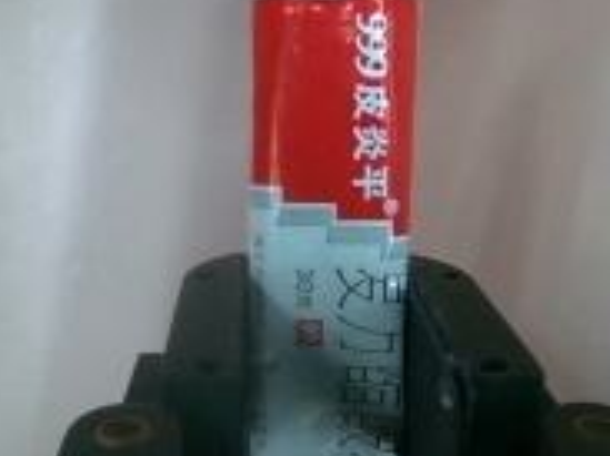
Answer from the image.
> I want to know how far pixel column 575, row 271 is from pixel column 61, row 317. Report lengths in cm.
13.1
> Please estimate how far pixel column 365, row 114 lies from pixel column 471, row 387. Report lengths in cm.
3.8
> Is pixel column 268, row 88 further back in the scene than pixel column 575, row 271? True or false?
false
